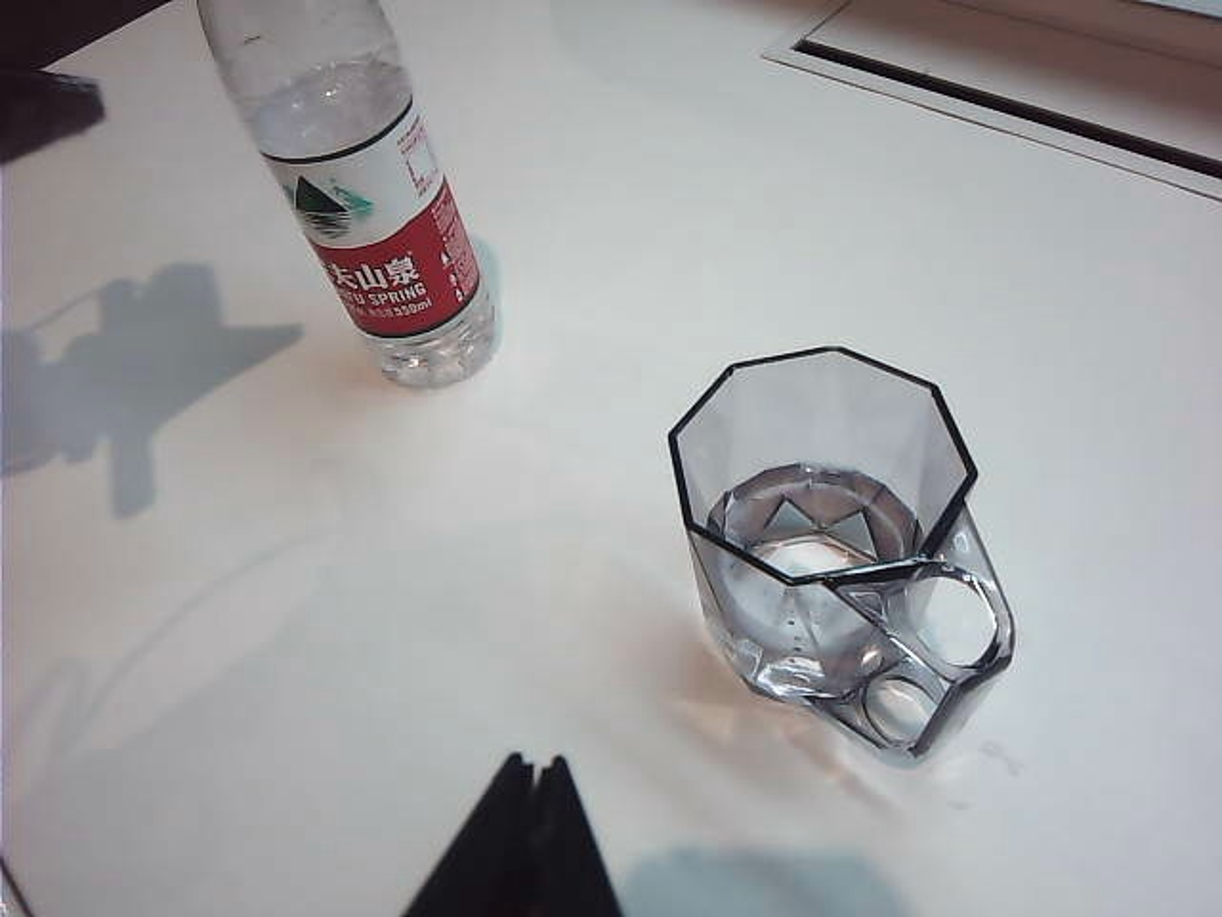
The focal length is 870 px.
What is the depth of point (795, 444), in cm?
28.5
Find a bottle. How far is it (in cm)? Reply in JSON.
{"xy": [312, 67], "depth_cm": 27.9}
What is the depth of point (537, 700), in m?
0.311
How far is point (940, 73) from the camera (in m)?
0.511
